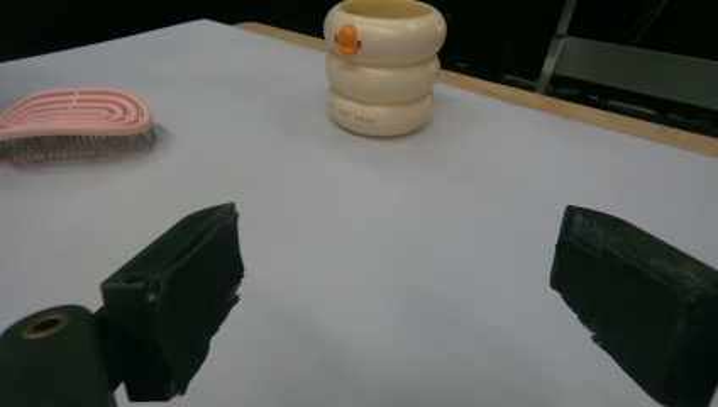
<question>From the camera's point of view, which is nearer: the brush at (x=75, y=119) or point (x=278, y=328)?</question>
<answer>point (x=278, y=328)</answer>
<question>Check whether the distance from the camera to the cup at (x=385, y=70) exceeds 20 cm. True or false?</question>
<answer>true</answer>
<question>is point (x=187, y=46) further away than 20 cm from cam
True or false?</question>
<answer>true</answer>
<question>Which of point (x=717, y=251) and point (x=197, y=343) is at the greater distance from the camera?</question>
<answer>point (x=717, y=251)</answer>
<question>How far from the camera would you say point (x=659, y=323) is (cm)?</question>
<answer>about 6.3 cm</answer>
